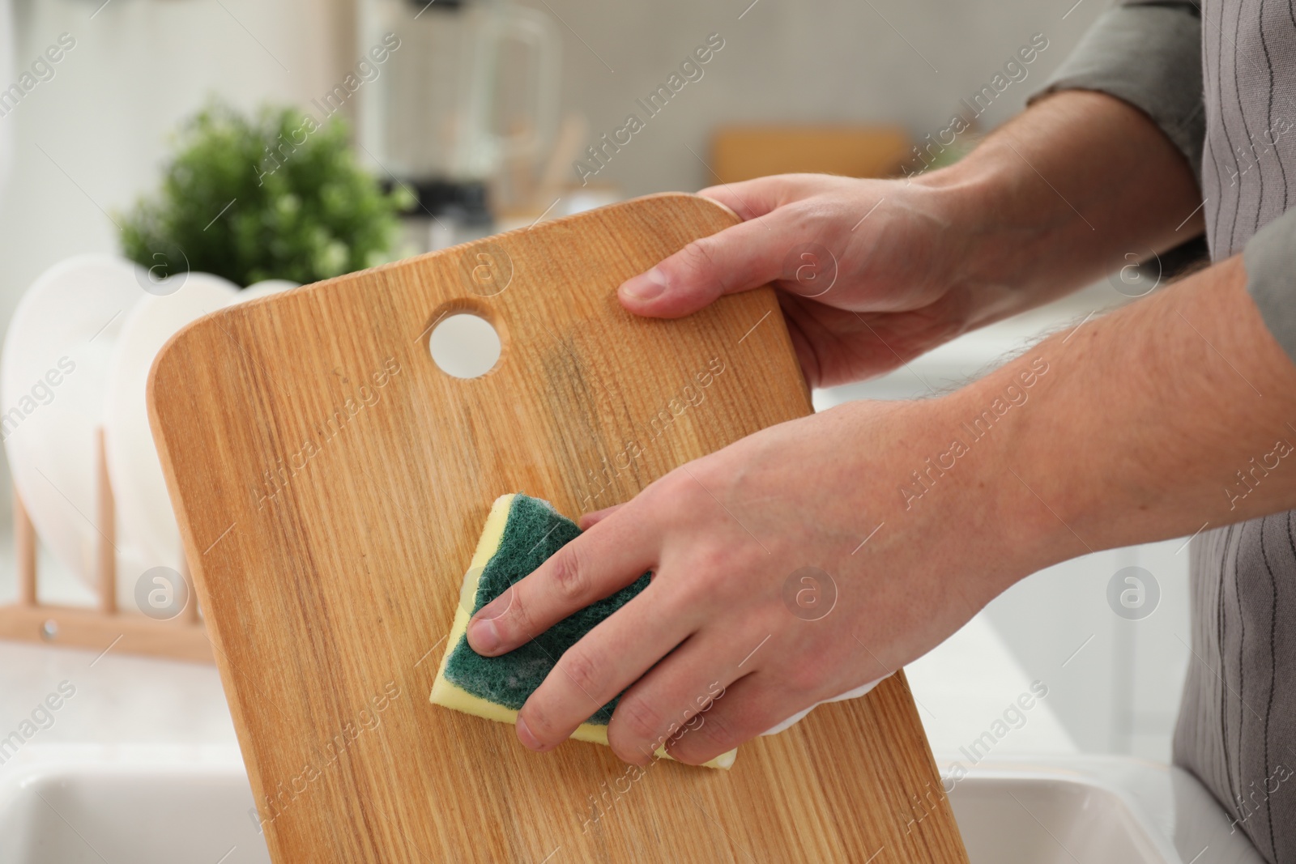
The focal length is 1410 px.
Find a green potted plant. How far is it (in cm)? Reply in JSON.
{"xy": [262, 201], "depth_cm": 111.2}
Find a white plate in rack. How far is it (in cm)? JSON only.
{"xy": [134, 414], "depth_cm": 80.0}
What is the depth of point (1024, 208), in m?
0.734
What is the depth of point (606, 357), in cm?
62.7
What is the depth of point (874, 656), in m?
0.528
